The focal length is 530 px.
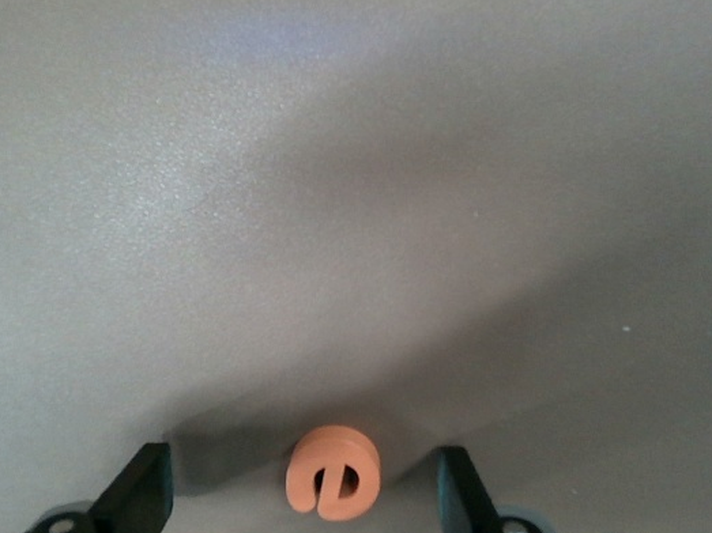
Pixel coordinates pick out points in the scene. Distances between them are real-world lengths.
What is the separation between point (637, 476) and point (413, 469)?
0.204 ft

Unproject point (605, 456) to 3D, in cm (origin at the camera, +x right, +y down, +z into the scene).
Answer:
(6.9, 5.2, 14.6)

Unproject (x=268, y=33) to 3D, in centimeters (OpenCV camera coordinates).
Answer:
(-2.1, -5.7, 12.8)

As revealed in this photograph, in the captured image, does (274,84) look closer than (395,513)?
Yes

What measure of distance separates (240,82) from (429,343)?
0.271 feet

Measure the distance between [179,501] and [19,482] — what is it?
4.9 centimetres

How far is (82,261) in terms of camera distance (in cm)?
14.0

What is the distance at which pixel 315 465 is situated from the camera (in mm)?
140

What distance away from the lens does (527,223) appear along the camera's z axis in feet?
0.44

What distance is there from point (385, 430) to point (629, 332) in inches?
2.74

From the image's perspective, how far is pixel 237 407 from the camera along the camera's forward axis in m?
0.15

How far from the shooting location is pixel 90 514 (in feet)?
0.37

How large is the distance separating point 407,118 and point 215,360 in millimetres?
82

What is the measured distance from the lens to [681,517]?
0.487 ft

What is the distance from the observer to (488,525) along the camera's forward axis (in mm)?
111

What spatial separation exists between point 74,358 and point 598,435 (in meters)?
0.15

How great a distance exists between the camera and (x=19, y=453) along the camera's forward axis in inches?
5.99

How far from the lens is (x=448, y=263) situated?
0.14 meters

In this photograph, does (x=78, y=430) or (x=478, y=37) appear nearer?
(x=478, y=37)

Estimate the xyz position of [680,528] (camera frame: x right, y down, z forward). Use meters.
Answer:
(0.091, 0.074, 0.149)
